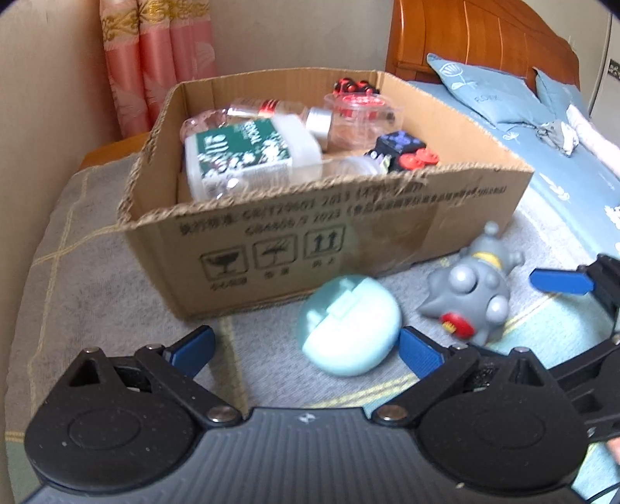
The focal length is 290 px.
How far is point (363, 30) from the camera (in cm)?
90.0
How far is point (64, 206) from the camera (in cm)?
21.9
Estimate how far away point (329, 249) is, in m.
0.145
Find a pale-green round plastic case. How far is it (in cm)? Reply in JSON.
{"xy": [347, 326], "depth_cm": 13.9}
